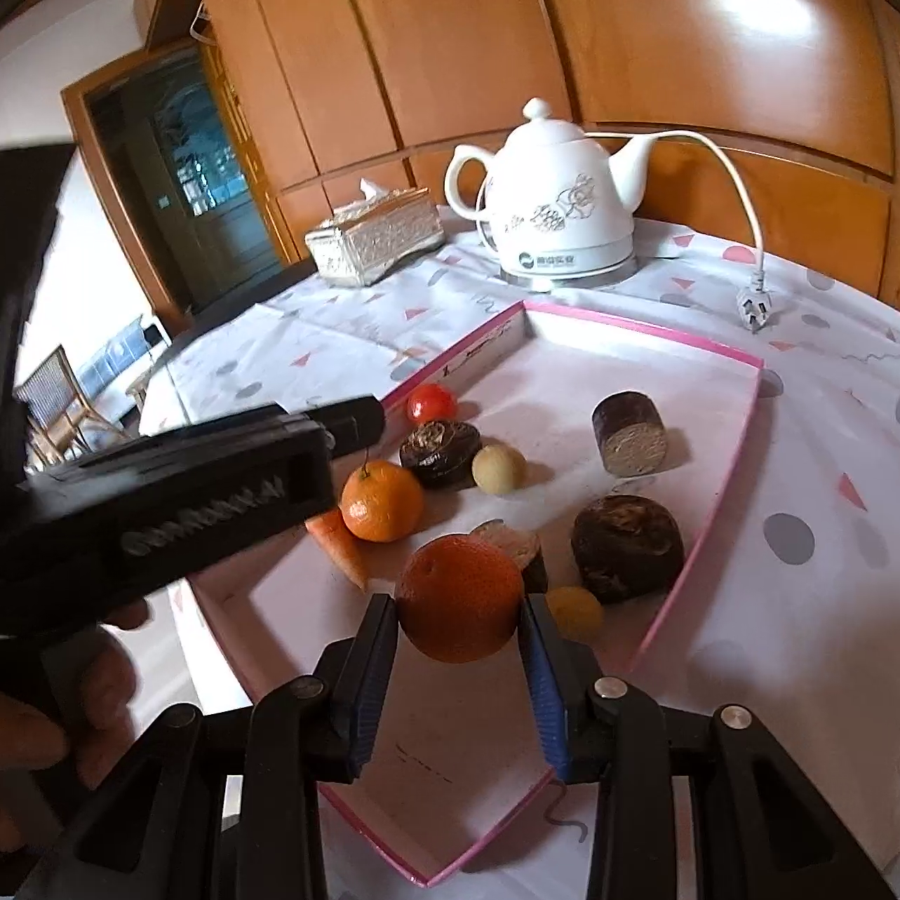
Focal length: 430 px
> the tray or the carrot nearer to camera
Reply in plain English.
For the tray versus the carrot, closer to the camera is the tray.
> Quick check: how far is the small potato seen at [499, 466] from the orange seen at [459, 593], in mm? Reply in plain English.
Measured in 3D, the distance from the small potato seen at [499, 466] to the orange seen at [459, 593] is 102 millimeters.
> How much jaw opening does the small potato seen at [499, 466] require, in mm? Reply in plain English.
The width of the small potato seen at [499, 466] is 26 millimeters.
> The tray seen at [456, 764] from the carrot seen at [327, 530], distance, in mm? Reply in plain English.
Taking depth into account, the tray seen at [456, 764] and the carrot seen at [327, 530] are 123 millimeters apart.
